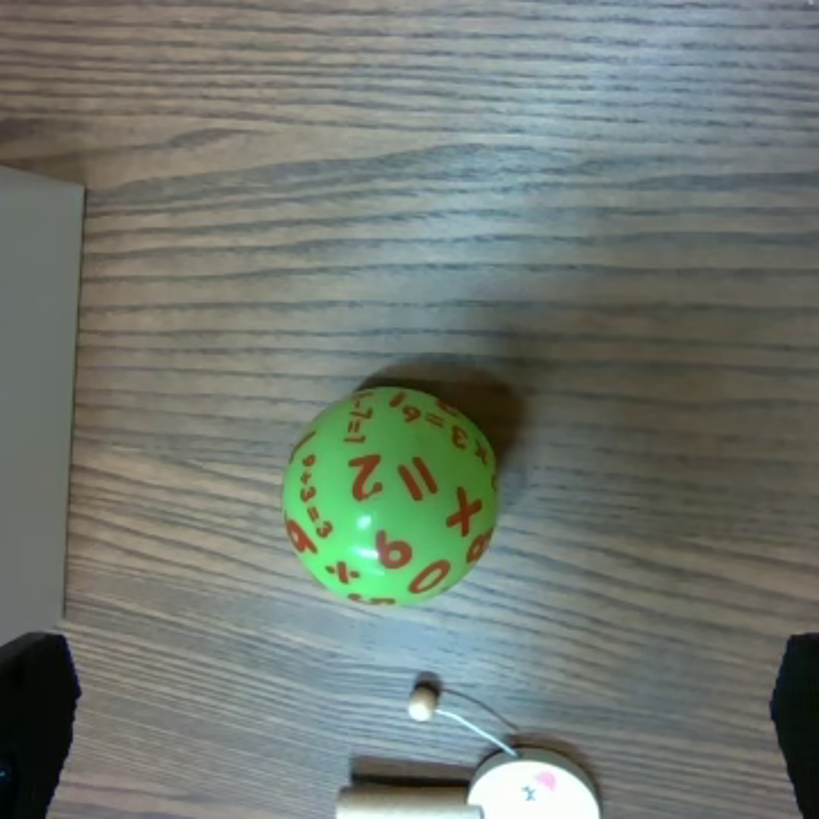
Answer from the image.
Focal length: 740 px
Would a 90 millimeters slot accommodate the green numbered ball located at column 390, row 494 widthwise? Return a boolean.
true
